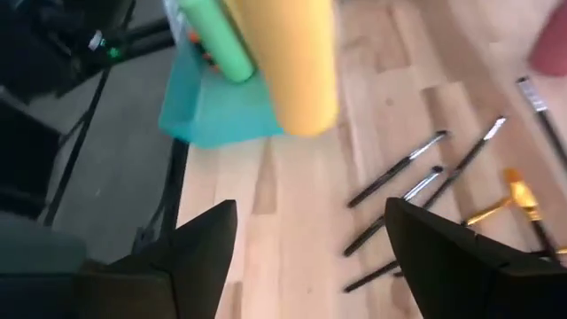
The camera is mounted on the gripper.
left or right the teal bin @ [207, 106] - left
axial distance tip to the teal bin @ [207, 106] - 344 millimeters
